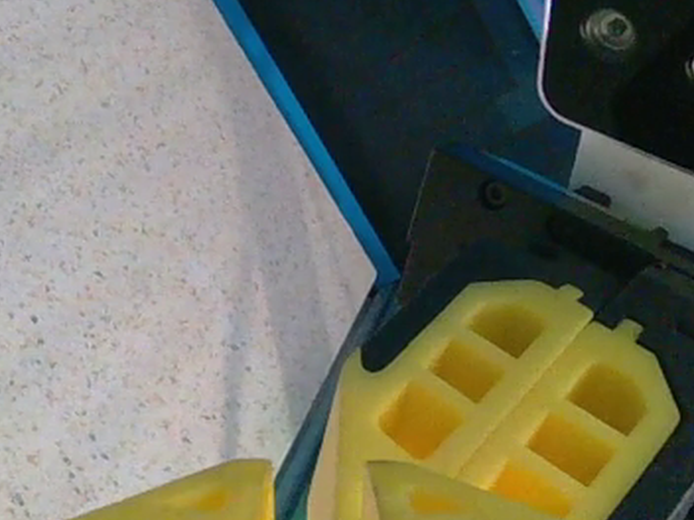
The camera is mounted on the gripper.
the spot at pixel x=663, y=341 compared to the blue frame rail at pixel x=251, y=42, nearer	The spot at pixel x=663, y=341
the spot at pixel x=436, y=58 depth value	0.641 m
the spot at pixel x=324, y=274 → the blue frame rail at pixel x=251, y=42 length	0.221 m
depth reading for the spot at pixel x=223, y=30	0.600 m
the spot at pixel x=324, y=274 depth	0.581 m
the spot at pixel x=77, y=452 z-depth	0.325 m
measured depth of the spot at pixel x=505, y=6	0.611 m
